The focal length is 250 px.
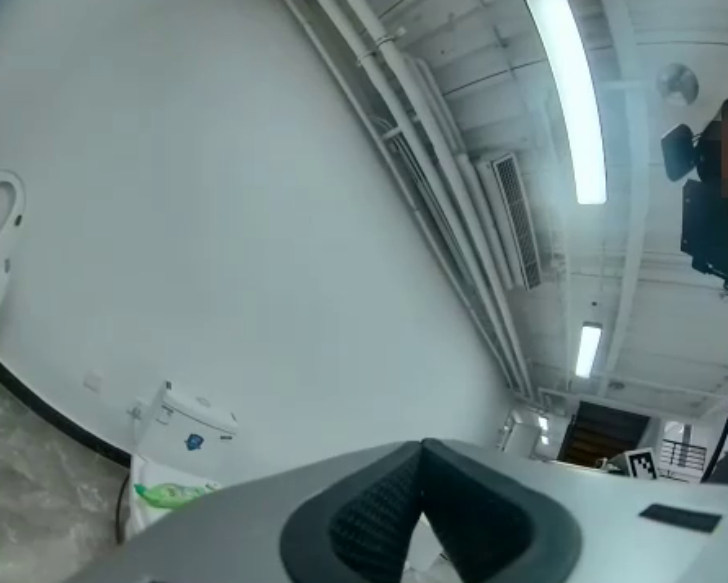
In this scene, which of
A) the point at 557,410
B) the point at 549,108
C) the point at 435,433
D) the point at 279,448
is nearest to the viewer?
the point at 549,108

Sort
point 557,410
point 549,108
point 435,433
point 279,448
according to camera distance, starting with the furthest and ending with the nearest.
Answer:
1. point 557,410
2. point 435,433
3. point 279,448
4. point 549,108

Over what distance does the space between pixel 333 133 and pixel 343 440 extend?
3.486 metres

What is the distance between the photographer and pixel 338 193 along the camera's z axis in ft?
8.537

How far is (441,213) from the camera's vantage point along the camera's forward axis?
10.138 ft

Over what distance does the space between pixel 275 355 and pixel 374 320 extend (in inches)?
47.16

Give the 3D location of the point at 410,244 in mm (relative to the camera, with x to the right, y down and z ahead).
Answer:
(601, -639, 3229)

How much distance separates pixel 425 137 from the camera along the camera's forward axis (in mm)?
2438

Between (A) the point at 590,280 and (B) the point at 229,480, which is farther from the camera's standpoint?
(A) the point at 590,280

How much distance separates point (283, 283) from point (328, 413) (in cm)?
150.5

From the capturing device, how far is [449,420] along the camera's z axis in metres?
4.046

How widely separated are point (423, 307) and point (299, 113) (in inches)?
109.94

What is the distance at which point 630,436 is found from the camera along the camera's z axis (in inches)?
124.72

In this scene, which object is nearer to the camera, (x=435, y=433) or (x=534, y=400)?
(x=435, y=433)

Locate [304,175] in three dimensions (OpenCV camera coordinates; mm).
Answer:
(-606, -1124, 2375)

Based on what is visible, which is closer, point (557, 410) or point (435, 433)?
point (435, 433)

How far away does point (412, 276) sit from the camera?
3281 mm

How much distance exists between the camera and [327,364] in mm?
2619

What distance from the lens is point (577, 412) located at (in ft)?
15.367

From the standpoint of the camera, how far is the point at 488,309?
3712mm

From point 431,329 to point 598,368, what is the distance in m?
3.652

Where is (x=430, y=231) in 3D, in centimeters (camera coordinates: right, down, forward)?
(87.4, -84.1, 324.9)

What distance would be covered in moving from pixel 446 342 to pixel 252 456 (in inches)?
123.24
